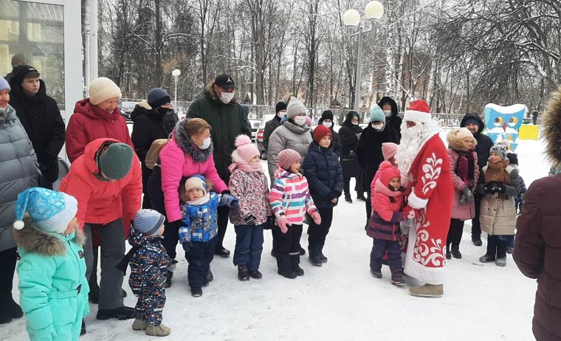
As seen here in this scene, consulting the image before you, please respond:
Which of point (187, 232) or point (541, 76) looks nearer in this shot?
point (187, 232)

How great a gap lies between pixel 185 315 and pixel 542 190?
9.58 feet

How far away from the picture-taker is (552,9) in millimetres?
12242

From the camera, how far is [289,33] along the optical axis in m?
35.4

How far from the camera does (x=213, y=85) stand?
487 cm

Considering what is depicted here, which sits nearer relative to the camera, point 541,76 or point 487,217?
point 487,217

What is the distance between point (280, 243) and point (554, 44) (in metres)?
12.8

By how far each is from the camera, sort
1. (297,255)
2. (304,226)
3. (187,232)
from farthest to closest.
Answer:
(304,226), (297,255), (187,232)

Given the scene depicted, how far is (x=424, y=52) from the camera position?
35.6 meters

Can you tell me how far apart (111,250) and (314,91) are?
3867 cm

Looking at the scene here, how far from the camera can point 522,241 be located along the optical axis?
2193 millimetres

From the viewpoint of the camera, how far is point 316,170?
195 inches

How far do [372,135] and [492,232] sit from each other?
228 cm

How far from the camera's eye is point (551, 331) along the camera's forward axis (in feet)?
7.05

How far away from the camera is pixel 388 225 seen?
180 inches

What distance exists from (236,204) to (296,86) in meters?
39.4

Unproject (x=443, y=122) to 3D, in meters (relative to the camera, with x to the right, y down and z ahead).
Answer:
(12.17, -3.61, 31.20)

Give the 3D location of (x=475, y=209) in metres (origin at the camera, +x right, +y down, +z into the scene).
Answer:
(2.59, 0.52, 5.56)

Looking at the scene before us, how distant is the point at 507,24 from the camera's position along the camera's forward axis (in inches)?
476

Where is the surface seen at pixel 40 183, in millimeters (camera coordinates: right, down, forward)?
(-2009, 108, 3500)

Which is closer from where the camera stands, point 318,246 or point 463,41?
point 318,246

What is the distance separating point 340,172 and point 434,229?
1.30m

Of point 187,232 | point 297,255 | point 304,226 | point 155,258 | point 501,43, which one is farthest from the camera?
point 501,43
